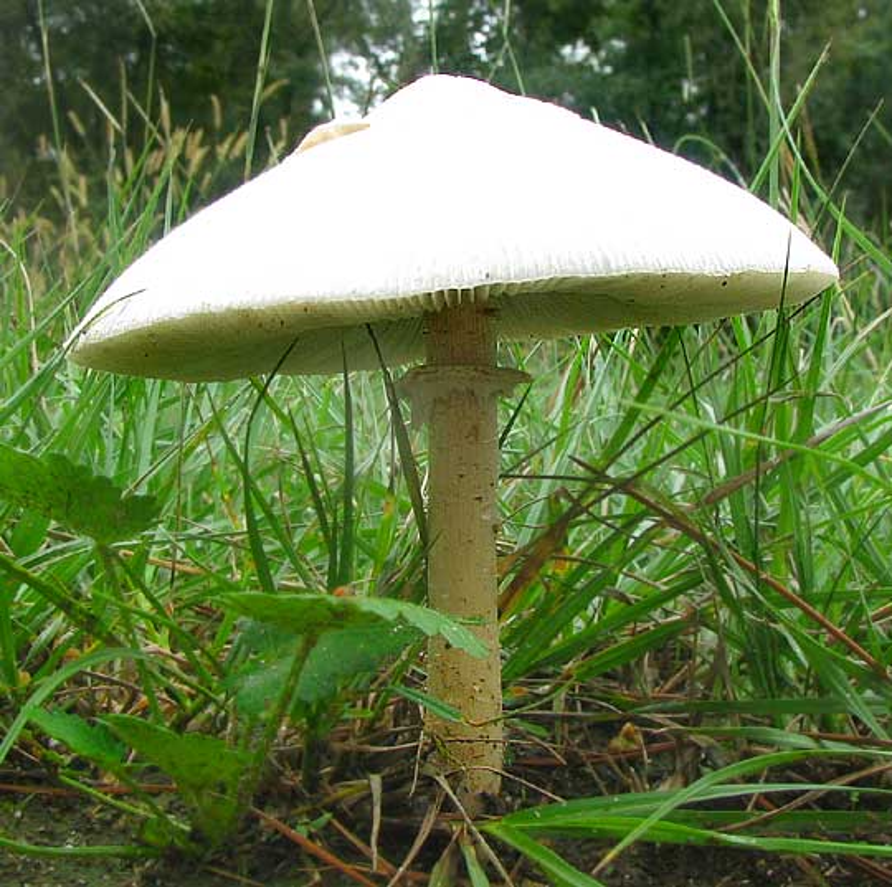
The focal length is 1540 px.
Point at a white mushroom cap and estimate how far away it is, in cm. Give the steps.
Pixel: (443, 241)
Opposite edges: (93, 308), (780, 215)
Size in the image = sqrt((780 - 93)^2 + (308 - 215)^2) = 693 px
Real size ≈ 14.3 cm
Depth = focal length * real size / size in the image = 1540 * 14.3 / 693 = 31.8 cm
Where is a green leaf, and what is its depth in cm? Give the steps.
Pixel: (347, 615)
Opposite edges: (222, 598), (483, 645)
Size in the image = sqrt((483 - 222)^2 + (645 - 598)^2) = 265 px
Real size ≈ 5.0 cm
Depth = focal length * real size / size in the image = 1540 * 5.0 / 265 = 29.1 cm
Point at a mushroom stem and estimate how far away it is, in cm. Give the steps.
Pixel: (463, 535)
Opposite edges: (460, 308), (469, 796)
Size in the image = sqrt((469 - 460)^2 + (796 - 308)^2) = 488 px
Real size ≈ 12.1 cm
Depth = focal length * real size / size in the image = 1540 * 12.1 / 488 = 38.2 cm
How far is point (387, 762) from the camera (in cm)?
38.3
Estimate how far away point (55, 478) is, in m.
0.311
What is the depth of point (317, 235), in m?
0.306
